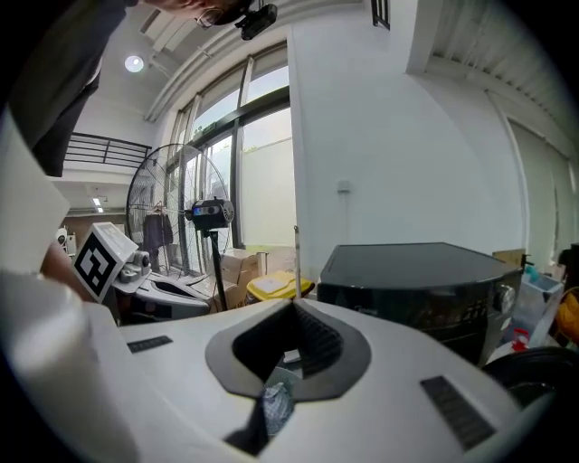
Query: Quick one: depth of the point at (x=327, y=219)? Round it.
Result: 100cm.
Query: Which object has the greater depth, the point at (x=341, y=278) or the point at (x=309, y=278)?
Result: The point at (x=309, y=278).
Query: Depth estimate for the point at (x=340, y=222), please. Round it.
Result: 96cm.
